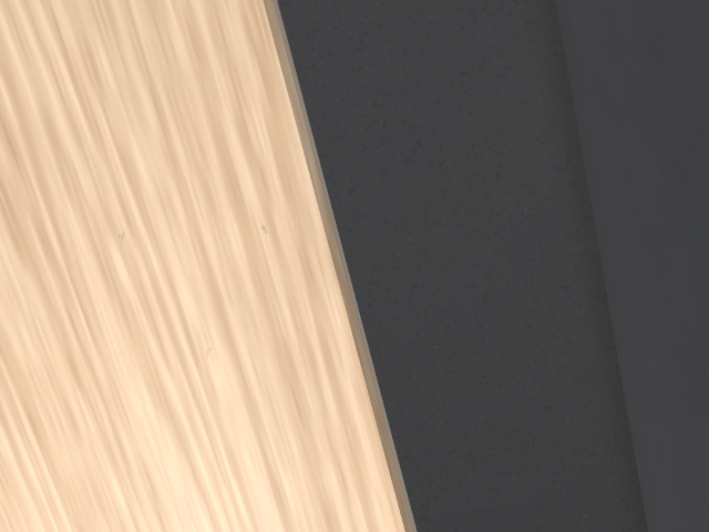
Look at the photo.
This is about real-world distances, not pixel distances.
How far from pixel (700,379) is pixel (581,420)? -> 33.8 centimeters
How far from pixel (41,69) is pixel (595,513)? -> 115.3 centimeters
How far from pixel (164,226) is pixel (411,323)? -> 90.7 centimeters
What's the range from the camera to pixel (581,420)? -> I'd say 114.3 centimeters.
8 centimeters — is pixel (41,69) closer than that to the camera? Write 1 for yes and 0 for no. -> 0
